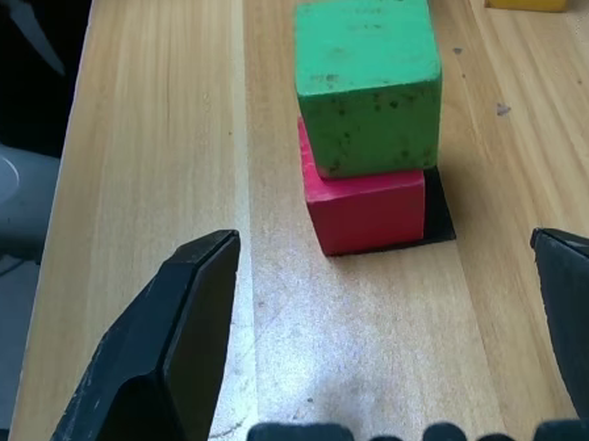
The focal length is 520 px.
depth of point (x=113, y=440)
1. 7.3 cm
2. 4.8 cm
1
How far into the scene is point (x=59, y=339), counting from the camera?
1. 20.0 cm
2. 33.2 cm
1
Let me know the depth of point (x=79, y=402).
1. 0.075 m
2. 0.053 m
1
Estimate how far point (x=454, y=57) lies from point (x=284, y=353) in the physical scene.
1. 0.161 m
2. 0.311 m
1
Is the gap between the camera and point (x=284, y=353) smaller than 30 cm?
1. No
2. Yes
2
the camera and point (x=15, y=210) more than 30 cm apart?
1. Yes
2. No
1
